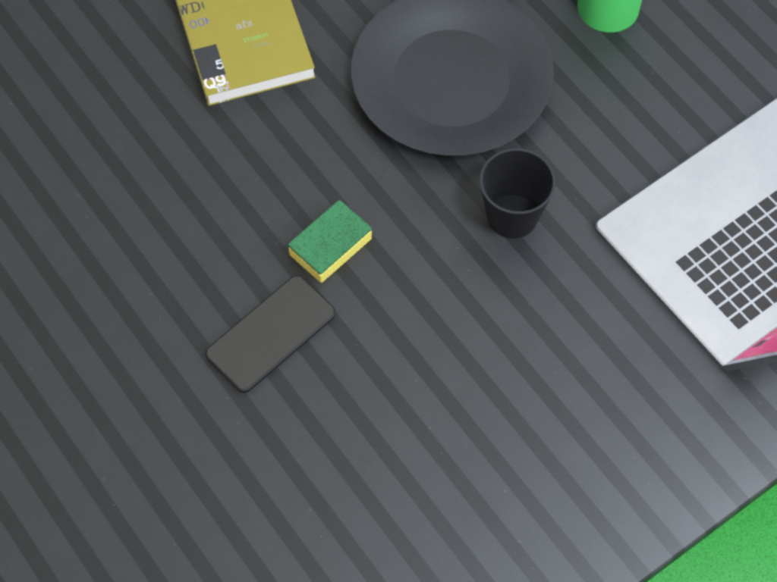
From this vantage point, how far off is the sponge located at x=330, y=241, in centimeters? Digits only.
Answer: 183
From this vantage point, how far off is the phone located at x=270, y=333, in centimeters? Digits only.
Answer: 180
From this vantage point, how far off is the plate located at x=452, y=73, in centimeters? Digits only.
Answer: 197
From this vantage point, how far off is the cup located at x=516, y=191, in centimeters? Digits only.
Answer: 188
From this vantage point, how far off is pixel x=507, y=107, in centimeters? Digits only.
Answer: 194
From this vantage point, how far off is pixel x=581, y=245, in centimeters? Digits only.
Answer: 186
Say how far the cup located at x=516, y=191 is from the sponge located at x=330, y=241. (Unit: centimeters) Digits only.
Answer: 24
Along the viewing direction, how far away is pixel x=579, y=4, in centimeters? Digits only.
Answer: 200
